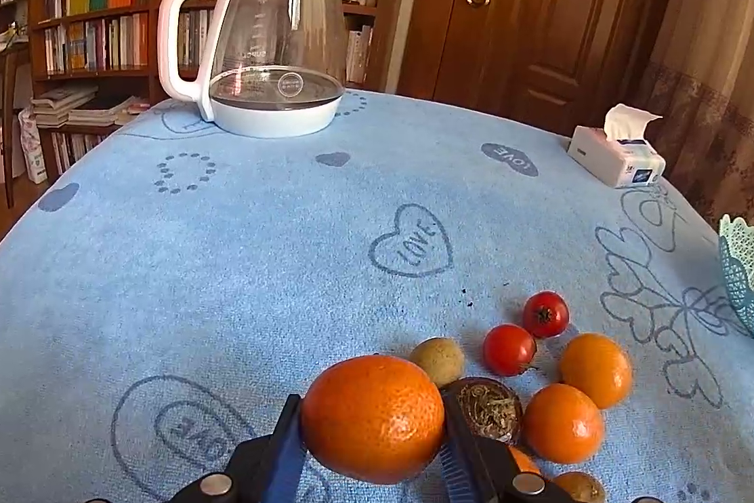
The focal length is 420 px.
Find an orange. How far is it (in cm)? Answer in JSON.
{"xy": [374, 412], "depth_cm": 9.8}
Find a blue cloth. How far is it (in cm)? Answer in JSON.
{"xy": [144, 323], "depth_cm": 19.5}
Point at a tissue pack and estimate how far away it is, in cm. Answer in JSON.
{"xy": [614, 155], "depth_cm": 43.9}
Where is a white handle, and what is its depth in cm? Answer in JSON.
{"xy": [193, 91], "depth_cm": 36.1}
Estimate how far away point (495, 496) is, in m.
0.071
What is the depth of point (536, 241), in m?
0.320
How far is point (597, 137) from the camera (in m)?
0.457
